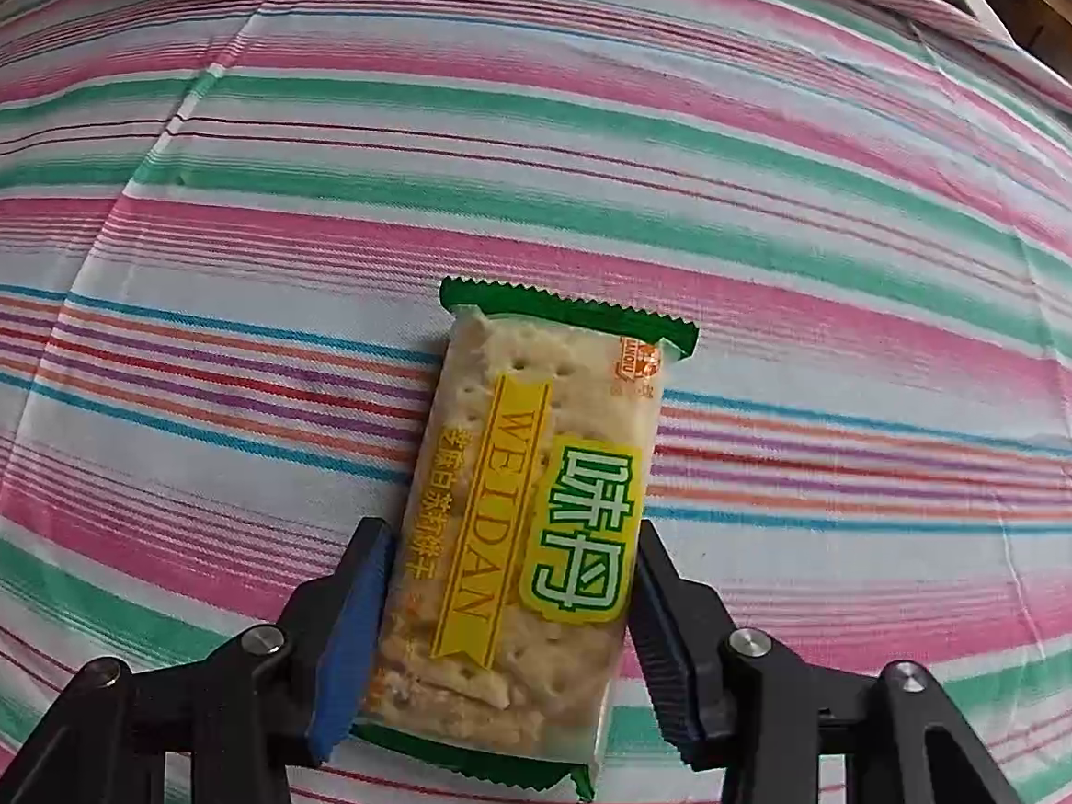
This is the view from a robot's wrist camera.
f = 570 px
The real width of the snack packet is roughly 4.4 cm.
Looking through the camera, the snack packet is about 9.6 cm away.
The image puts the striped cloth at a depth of 13.4 cm.
